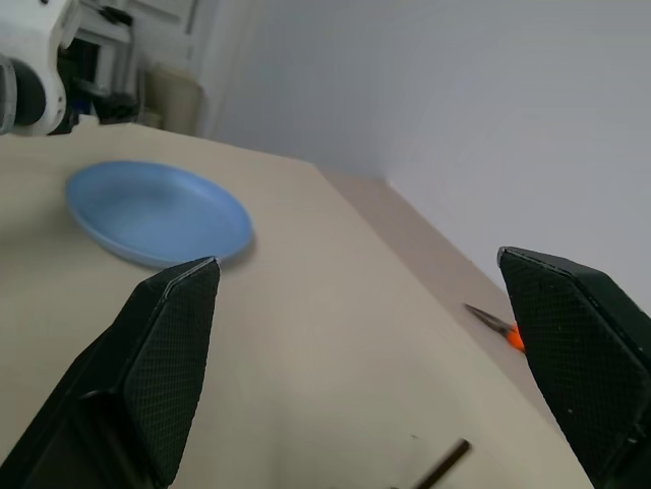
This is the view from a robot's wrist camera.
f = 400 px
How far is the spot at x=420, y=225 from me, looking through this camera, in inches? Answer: Close to 30.0 inches.
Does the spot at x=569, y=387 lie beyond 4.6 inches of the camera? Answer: no
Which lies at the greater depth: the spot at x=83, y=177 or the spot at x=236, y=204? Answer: The spot at x=236, y=204 is the farther one.
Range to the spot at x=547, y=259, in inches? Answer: Roughly 3.4 inches.
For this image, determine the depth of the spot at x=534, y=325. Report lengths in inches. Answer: About 3.4 inches from the camera.
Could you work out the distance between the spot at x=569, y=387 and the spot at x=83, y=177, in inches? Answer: Best guess: 17.8 inches.
